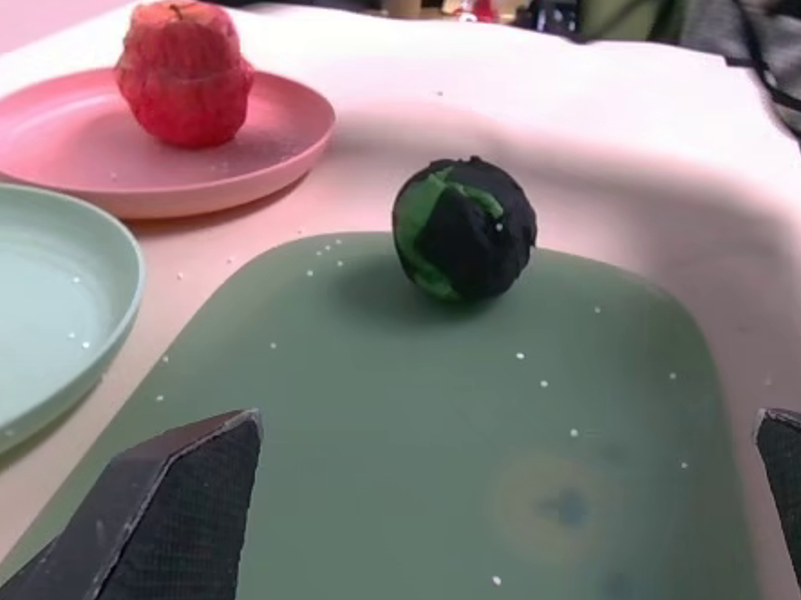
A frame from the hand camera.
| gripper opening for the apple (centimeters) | 6.8 |
